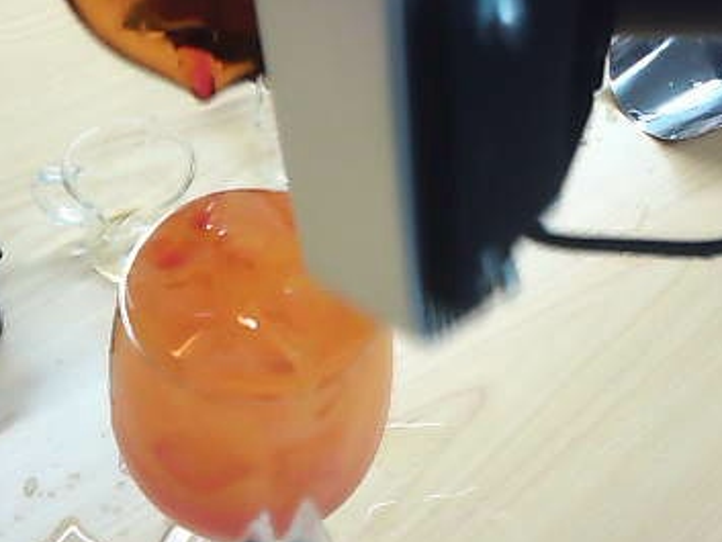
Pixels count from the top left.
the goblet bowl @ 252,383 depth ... 207 millimeters
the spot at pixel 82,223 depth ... 479 millimeters
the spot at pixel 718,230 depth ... 526 millimeters
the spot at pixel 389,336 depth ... 230 millimeters
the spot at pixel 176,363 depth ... 208 millimeters
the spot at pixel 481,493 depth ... 416 millimeters
